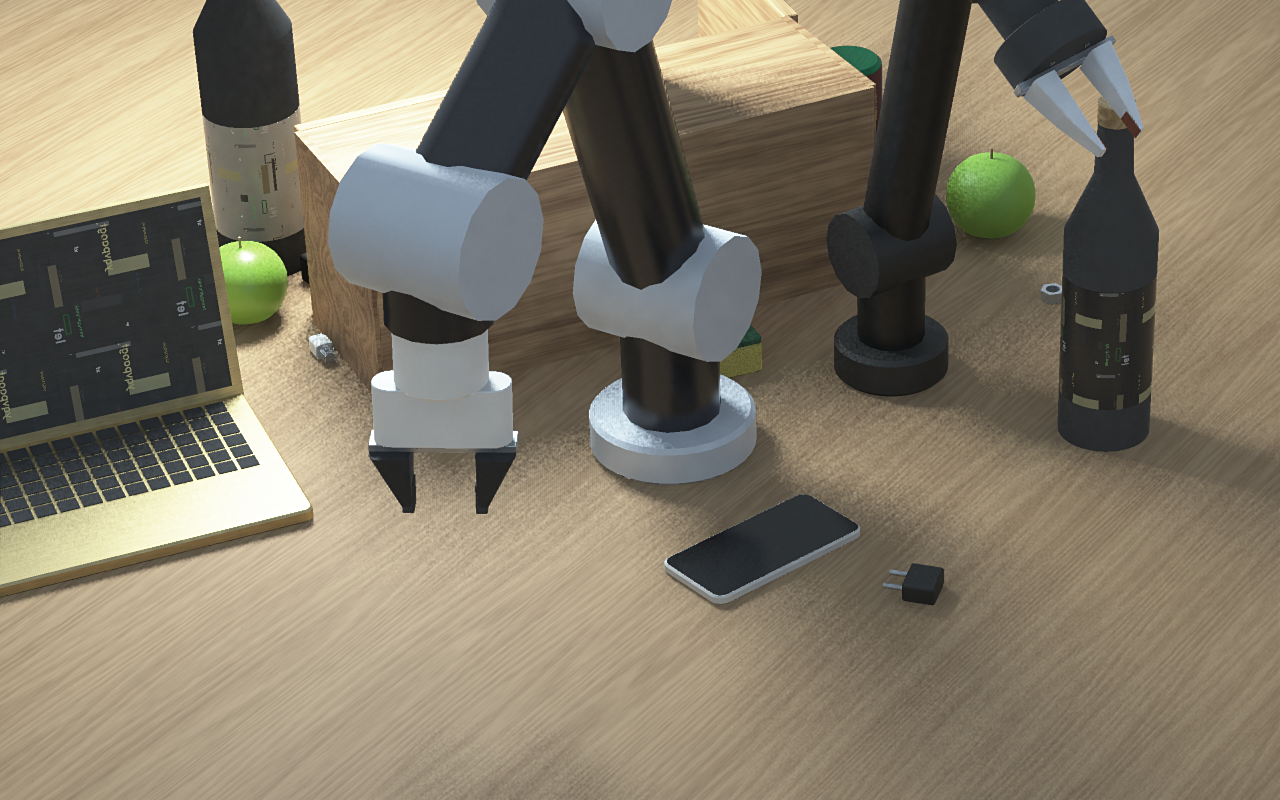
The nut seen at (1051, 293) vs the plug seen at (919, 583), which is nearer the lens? the plug
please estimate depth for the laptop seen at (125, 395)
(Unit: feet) 9.2 feet
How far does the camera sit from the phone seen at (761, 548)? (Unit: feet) 8.6 feet
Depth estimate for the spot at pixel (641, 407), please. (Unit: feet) 8.9 feet
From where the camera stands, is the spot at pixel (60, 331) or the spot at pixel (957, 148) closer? the spot at pixel (60, 331)
